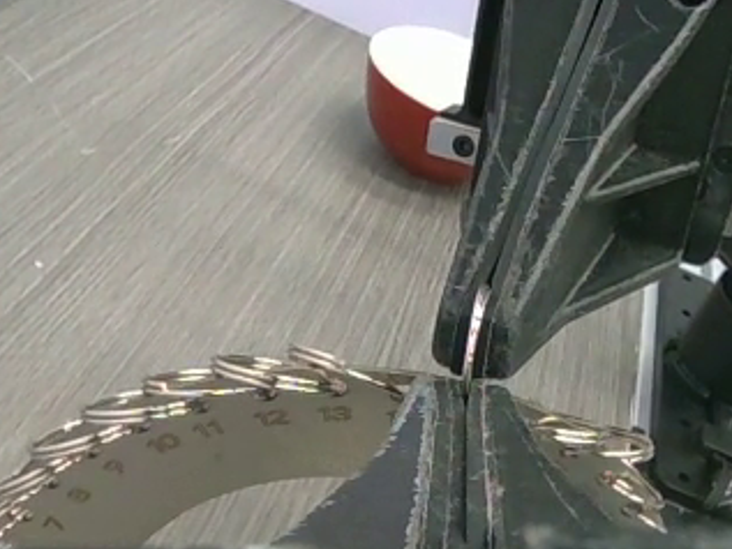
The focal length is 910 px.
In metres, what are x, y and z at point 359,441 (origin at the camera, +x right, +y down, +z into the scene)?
(-0.001, 0.031, 0.167)

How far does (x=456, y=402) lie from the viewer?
0.131 m

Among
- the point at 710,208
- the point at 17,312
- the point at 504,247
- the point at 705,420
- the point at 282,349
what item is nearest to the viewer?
the point at 504,247

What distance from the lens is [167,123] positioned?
21.30 inches

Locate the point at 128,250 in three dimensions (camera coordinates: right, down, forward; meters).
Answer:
(-0.111, -0.011, 0.450)

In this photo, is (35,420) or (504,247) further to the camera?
(35,420)

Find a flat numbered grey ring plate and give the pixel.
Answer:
[183, 437]

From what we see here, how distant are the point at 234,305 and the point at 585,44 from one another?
29.9 cm

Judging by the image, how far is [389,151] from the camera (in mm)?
571

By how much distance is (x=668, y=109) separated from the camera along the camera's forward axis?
0.191 meters

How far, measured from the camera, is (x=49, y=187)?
0.467m

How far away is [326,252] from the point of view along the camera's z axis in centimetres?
49.3

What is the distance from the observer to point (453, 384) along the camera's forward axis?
0.465 feet

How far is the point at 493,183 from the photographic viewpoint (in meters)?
0.157

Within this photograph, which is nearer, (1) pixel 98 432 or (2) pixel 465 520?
(2) pixel 465 520

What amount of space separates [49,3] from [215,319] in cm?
29.2

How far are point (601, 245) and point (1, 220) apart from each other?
0.330 meters

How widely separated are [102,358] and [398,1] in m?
0.440
